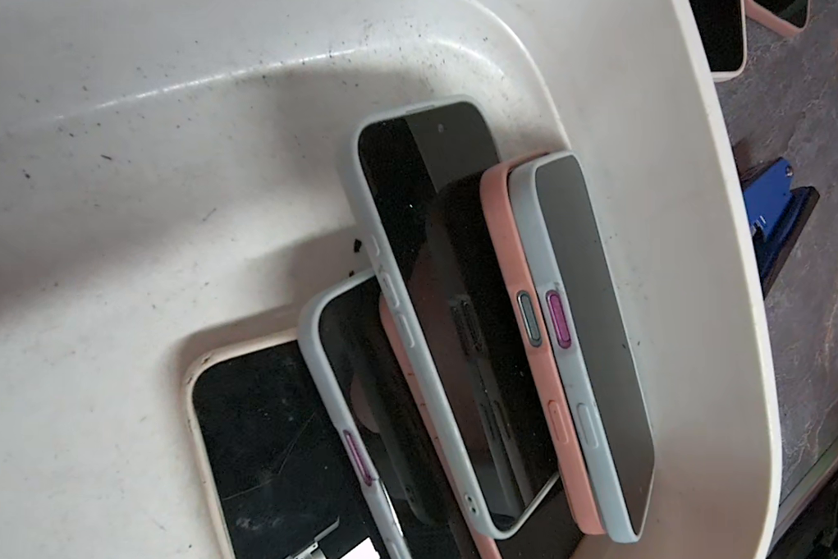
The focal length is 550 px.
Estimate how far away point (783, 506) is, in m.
0.399
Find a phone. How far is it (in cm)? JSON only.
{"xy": [625, 423], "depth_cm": 25.5}
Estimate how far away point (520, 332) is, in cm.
21.5
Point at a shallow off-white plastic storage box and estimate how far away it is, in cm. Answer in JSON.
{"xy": [50, 67], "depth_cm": 15.3}
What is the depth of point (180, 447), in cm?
18.5
